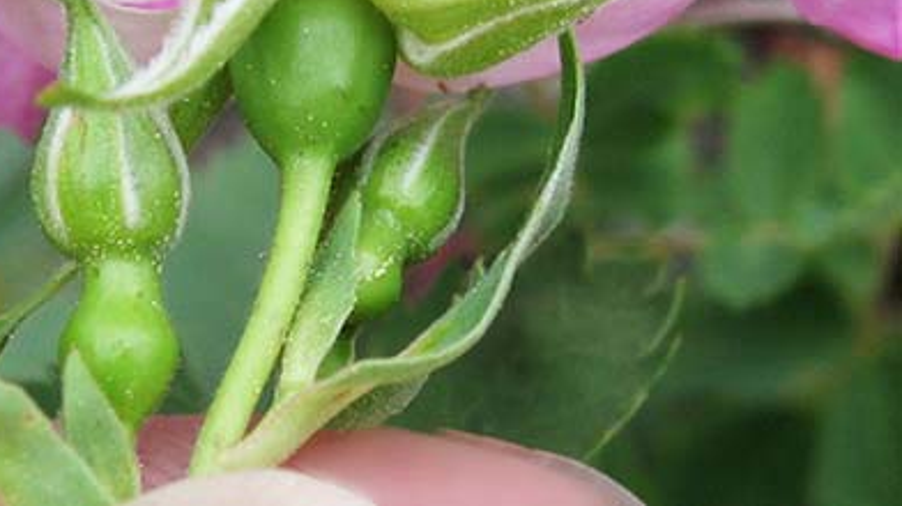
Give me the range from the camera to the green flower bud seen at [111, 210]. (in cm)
13.3 cm
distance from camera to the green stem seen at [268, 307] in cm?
13.3 cm
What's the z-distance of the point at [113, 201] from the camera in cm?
13.3 cm
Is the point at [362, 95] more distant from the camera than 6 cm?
Yes
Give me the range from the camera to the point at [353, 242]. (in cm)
13.6 cm
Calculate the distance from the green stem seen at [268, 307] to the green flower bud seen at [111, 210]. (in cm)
0.7 cm
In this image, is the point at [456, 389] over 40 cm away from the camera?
No
